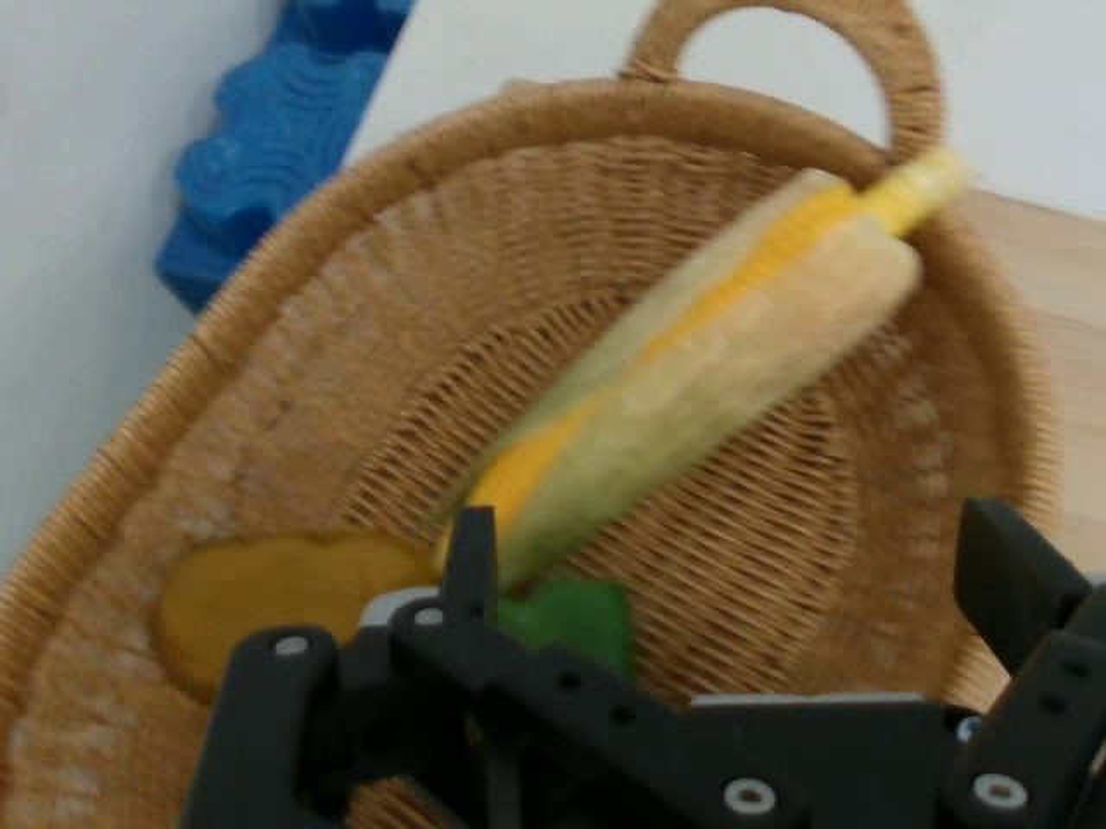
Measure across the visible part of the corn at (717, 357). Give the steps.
Physical size ≈ 5.2 cm
Opposite edges: (660, 283), (762, 415)
Size in the image = √((762 − 660)² + (415 − 283)²) = 167 px
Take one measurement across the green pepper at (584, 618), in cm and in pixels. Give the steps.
Physical size ≈ 3.5 cm
Opposite edges: (517, 597), (631, 634)
Size in the image = √((631 − 517)² + (634 − 597)²) = 120 px
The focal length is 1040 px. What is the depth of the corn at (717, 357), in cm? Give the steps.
Distance = focal length × physical size ÷ size in the image = 1040 × 5.2 ÷ 167 = 32.4 cm
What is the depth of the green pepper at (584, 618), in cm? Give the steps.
Distance = focal length × physical size ÷ size in the image = 1040 × 3.5 ÷ 120 = 30.3 cm
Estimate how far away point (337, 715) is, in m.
0.130
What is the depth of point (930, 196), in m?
0.315
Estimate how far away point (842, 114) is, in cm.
45.4
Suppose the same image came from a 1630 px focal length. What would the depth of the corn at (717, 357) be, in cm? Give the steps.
Distance = focal length × physical size ÷ size in the image = 1630 × 5.2 ÷ 167 = 50.8 cm
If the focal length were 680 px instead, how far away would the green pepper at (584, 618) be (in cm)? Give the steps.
Distance = focal length × physical size ÷ size in the image = 680 × 3.5 ÷ 120 = 19.8 cm
